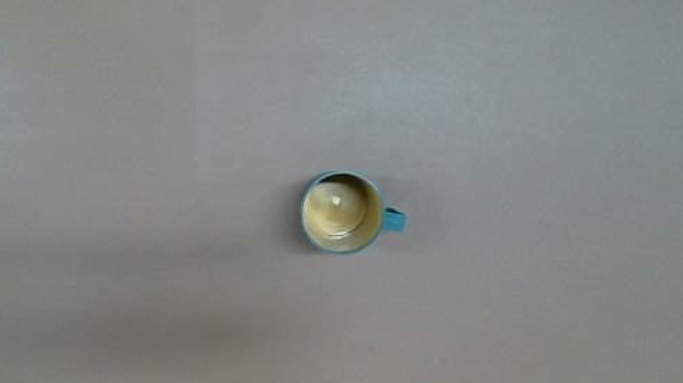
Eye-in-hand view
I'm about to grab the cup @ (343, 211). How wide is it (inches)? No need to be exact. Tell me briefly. Probably around 4 inches.
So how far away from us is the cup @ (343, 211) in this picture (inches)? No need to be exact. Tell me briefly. Roughly 24 inches.
